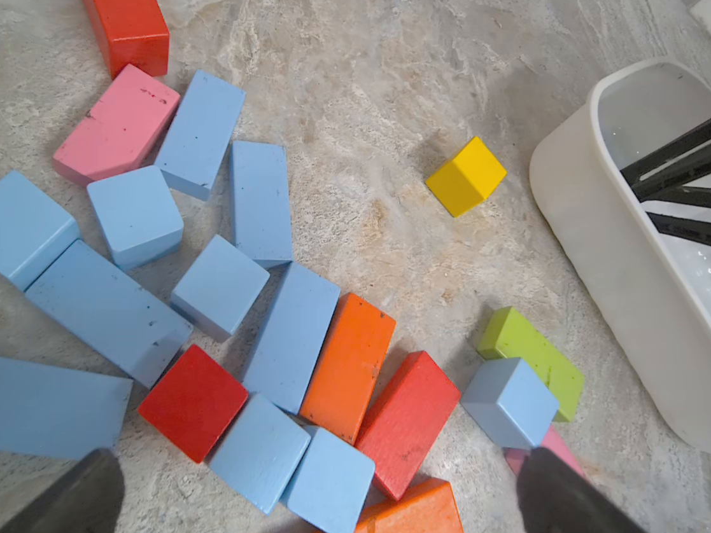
Question: After spinning the image half a turn, is the blue block at pixel (x=11, y=226) on the left-hand side?
Answer: No.

Question: With a horizontal ruler's zero at the left edge of the photo, which has the larger reading, the blue cube at pixel (x=134, y=205) or the blue block at pixel (x=11, y=226)?
Answer: The blue cube.

